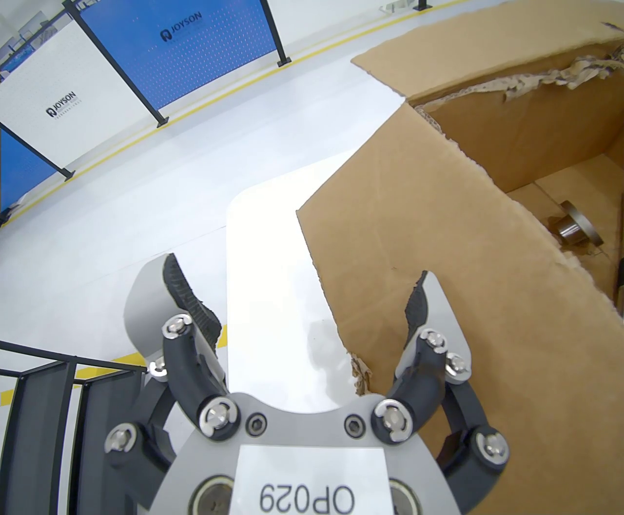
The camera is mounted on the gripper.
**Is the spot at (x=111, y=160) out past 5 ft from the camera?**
yep

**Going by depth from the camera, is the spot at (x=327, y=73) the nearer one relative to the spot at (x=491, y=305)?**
nope

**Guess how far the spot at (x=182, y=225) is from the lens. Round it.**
roughly 5 ft

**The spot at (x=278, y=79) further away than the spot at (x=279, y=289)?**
yep

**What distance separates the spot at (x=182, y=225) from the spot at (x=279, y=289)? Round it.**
roughly 5 ft

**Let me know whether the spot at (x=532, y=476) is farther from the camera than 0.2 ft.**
yep

